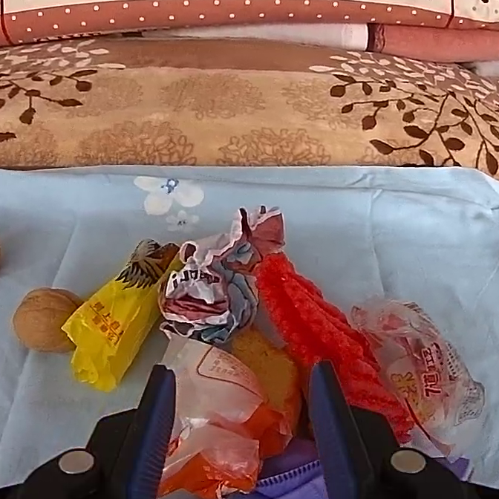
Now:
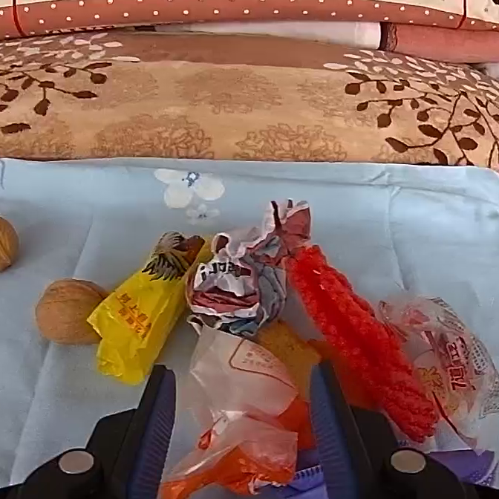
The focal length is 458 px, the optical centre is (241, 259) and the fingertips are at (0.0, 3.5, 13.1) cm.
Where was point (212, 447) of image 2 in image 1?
[176, 454]
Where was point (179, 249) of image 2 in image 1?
[153, 257]
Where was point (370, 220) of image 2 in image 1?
[352, 223]
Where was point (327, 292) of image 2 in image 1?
[291, 300]
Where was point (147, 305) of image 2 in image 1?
[120, 313]
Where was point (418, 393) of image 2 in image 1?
[386, 400]
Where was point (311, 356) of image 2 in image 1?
[285, 363]
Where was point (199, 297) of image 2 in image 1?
[171, 305]
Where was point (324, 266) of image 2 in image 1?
[289, 274]
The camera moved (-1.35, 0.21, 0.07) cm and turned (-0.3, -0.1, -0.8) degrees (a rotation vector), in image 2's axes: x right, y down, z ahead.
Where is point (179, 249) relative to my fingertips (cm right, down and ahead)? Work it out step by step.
In image 1: (153, 257)
Lens distortion: small
Corrected for the turn = (153, 257) rotated by (0.3, 0.1, 0.8) degrees = (154, 253)
Parallax in x = 154 - 179 = -25 px
Pixels from centre = 154 - 241 = -87 px
Depth = (focal length × move right - pixels from centre × move ahead) / parallax = (458 × (-1.35) - (-87) × 0.07) / (-25) = (-618.3 - (-6.09)) / (-25) = -612.21 / (-25) = 24.5 cm
Right of the camera = (x - centre x) × depth / focal length = (179 - 241) × 24.5 / 458 = -3.3 cm
Down from the camera = (y - centre y) × depth / focal length = (249 - 259) × 24.5 / 458 = -0.5 cm
Offset = (right, down, depth) - fingertips = (-3.3, -0.5, 24.5) - (0.0, 3.5, 13.1) = (-3.3, -4.0, 11.4) cm
Between the fingers? no
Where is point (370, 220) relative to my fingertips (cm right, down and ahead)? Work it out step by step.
In image 1: (352, 223)
Lens distortion: too large to triangulate
Depth ≈ 32.0 cm
Right of the camera ≈ 9.3 cm
Down from the camera ≈ -2.8 cm
Offset = (right, down, depth) - fingertips = (9.3, -2.8, 32.0) - (0.0, 3.5, 13.1) = (9.3, -6.3, 18.9) cm
Between the fingers? no
